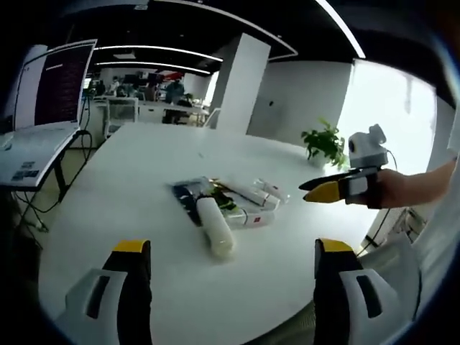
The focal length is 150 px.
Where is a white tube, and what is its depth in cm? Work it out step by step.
Pixel: (215, 227)
Endpoints: (204, 232), (227, 223)
Apparent size = √((227 − 204)² + (232 − 223)²) = 25 px
Actual size ≈ 4.4 cm
Depth = focal length × actual size / apparent size = 150 × 4.4 / 25 = 26.4 cm
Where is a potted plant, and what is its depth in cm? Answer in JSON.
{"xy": [324, 144], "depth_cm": 93.6}
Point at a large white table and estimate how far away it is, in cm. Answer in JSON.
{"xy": [130, 180], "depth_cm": 34.4}
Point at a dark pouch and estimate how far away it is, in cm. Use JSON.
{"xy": [186, 195], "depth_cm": 35.7}
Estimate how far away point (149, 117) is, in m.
1.96
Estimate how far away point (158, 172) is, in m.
0.42
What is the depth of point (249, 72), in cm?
257.2
